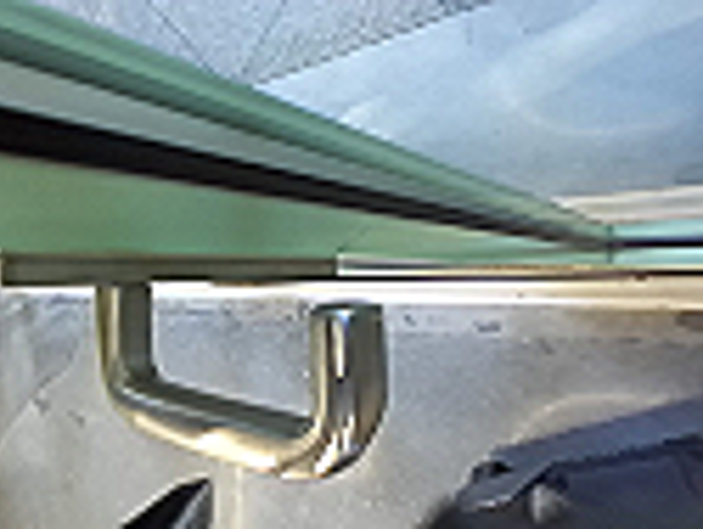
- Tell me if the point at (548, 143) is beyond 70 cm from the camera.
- Yes.
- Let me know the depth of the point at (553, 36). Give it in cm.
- 113.2 cm.
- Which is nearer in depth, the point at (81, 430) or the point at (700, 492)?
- The point at (700, 492).
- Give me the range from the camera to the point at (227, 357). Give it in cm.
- 162.9 cm.
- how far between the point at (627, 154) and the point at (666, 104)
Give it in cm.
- 11.0 cm.
